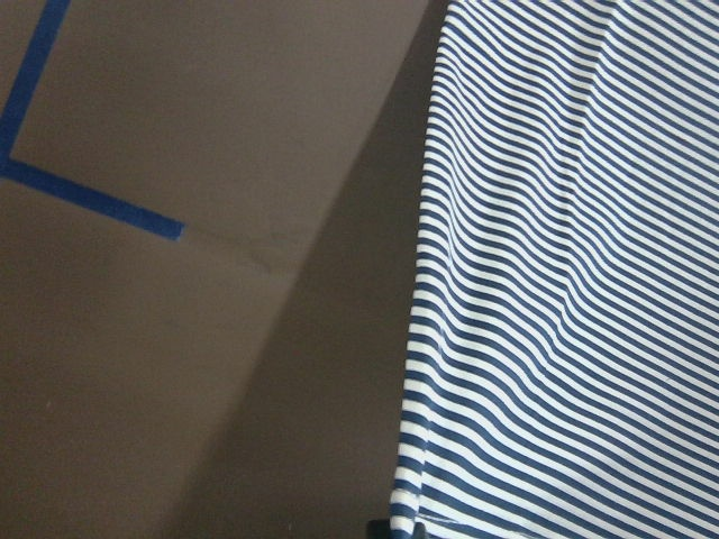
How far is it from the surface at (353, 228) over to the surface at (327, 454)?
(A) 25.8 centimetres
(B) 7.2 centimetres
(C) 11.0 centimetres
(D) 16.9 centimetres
(C) 11.0 centimetres
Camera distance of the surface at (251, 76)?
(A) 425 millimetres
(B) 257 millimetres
(B) 257 millimetres
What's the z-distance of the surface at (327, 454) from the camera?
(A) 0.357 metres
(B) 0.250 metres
(B) 0.250 metres
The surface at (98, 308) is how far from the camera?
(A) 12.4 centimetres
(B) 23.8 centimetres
(B) 23.8 centimetres
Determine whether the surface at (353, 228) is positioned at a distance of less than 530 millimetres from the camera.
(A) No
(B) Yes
(B) Yes
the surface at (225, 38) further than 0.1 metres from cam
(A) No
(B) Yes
(B) Yes
